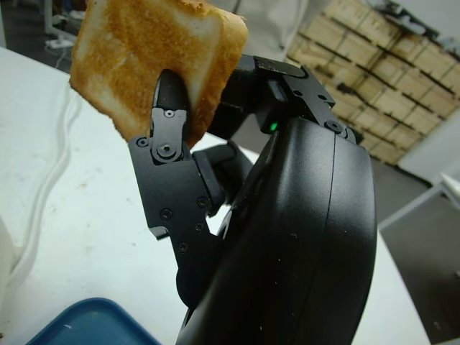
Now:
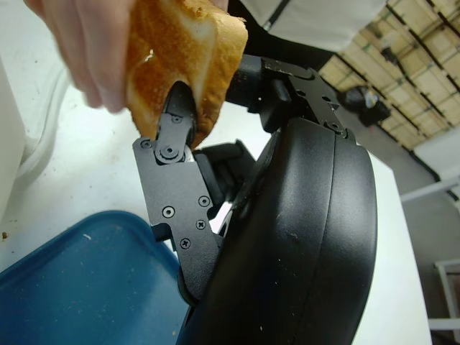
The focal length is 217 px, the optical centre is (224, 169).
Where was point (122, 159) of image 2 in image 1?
[96, 249]
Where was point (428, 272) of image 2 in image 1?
[451, 284]
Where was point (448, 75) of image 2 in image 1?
[403, 93]
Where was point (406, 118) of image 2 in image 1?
[379, 138]
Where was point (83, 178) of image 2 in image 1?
[63, 273]
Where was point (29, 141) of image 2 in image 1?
[16, 250]
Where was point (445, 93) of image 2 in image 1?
[407, 108]
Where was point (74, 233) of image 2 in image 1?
[57, 325]
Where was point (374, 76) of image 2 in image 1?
[337, 108]
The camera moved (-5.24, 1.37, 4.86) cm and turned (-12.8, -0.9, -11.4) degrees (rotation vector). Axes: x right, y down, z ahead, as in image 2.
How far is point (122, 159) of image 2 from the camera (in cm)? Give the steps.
Same point in image 1: (96, 249)
Lens distortion: small
Without the rotation = (96, 249) rotated by (12.8, 0.9, 11.4) degrees = (98, 173)
Disparity in x = 98 - 122 = -24 px
Pixels from centre = 98 - 224 = -126 px
Depth = (focal length * move right - pixels from centre * move ahead) / disparity = (217 * (-5.24) - (-126) * 4.86) / (-24) = (-1137.08 - (-612.36)) / (-24) = -524.72 / (-24) = 21.9 cm
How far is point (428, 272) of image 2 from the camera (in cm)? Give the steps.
Same point in image 1: (451, 284)
Lens distortion: too large to triangulate
Depth by eye ~ 183.5 cm
